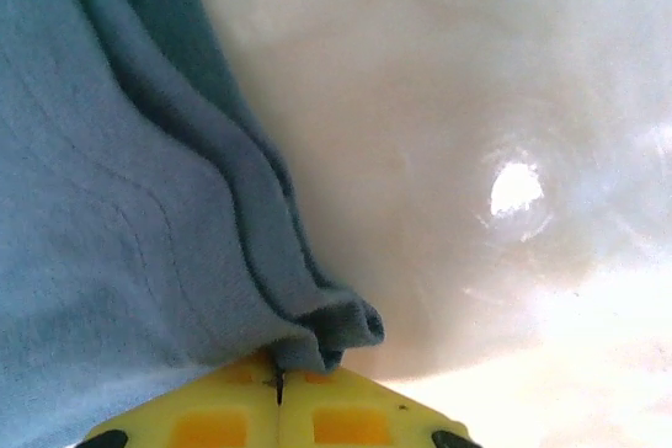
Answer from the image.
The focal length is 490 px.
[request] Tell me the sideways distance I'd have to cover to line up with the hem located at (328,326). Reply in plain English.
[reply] The lateral shift required before the jaws line up with the hem located at (328,326) is 0.8cm right.
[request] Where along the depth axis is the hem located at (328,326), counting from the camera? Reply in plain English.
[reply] As far as I can tell, the hem located at (328,326) is 8.4cm from the camera.
